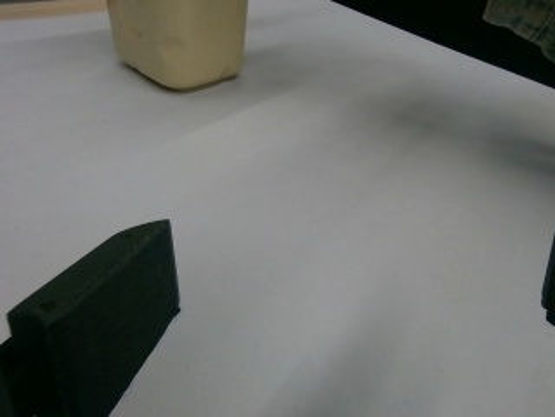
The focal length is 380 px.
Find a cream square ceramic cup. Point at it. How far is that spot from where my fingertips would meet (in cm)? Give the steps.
Where the fingertips would meet: at (360, 230), depth ≈ 11.2 cm
Cream square ceramic cup: at (179, 37), depth ≈ 26.0 cm
Ahead = object depth - fingertip depth = 26.0 - 11.2 = 14.8 cm
Right of the fingertips ≈ -11.1 cm
Down from the fingertips ≈ -12.5 cm
Total distance = sqrt(ahead^2 + right^2 + down^2) = sqrt(14.8^2 + (-11.1)^2 + (-12.5)^2) = 22.3 cm
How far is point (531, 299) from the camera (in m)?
0.211
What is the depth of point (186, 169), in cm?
23.0
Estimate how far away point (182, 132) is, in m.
0.257
